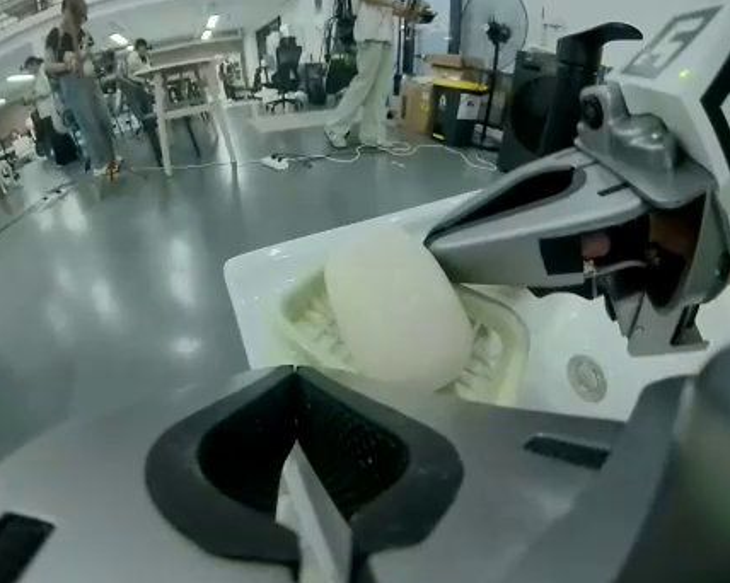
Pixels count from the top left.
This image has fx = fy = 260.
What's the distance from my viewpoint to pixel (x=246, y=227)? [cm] ~101.7 centimeters
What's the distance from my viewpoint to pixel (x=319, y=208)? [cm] ~117.9 centimeters
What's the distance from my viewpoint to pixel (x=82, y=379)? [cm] ~44.9 centimeters
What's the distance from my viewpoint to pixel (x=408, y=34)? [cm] ~257.8 centimeters
